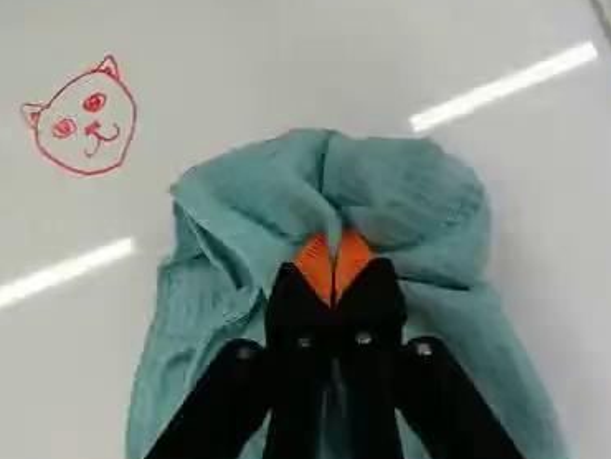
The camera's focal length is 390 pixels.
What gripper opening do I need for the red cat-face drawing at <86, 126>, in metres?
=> It measures about 0.073 metres.
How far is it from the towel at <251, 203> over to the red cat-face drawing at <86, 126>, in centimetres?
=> Close to 15.9 centimetres.
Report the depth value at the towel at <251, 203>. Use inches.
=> Maybe 7.7 inches.
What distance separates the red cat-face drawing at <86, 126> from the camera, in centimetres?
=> It's roughly 27.1 centimetres from the lens.
